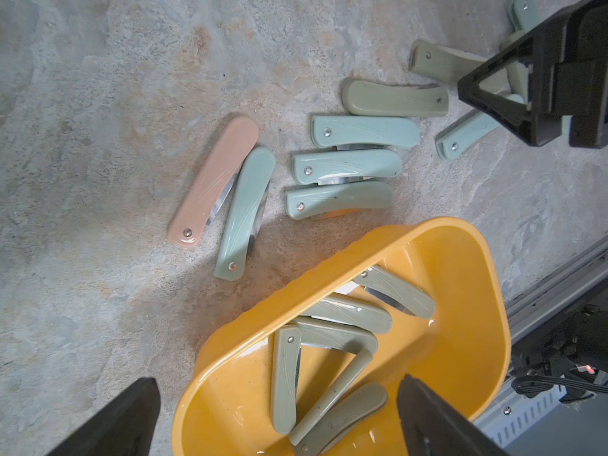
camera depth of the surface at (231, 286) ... 7.8 inches
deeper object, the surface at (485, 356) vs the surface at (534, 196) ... the surface at (534, 196)
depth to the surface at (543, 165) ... 12.1 inches
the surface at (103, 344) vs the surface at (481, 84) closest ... the surface at (103, 344)
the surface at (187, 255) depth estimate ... 7.3 inches
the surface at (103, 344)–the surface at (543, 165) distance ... 17.4 inches
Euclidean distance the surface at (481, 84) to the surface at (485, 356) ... 8.3 inches
